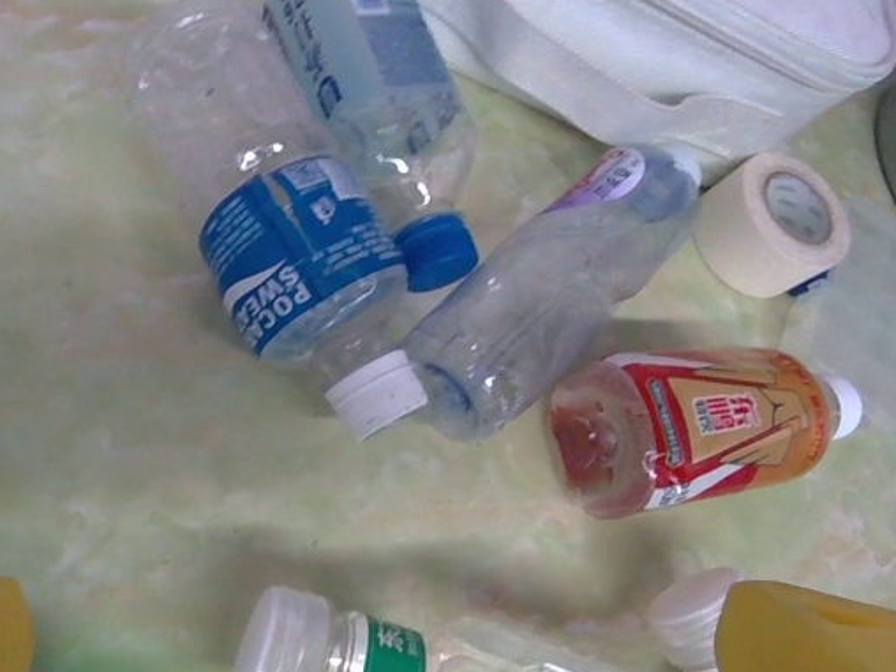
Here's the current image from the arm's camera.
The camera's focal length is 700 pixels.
Q1. Ranking the small cream tape roll and the amber bottle by distance from the camera, which comes out farther?
A1. small cream tape roll

Q2. Between the amber bottle at (x=690, y=427) and the small cream tape roll at (x=773, y=224), what's the distance? Use centimeters.
A2. 15.0

Q3. How long is the amber bottle in actual size? Use centimeters.
A3. 13.4

Q4. Before the grasp: does the small cream tape roll fit within a 11 centimeters grip aperture?
A4. yes

Q5. For a 10 centimeters opening, is the amber bottle narrow enough?
A5. yes

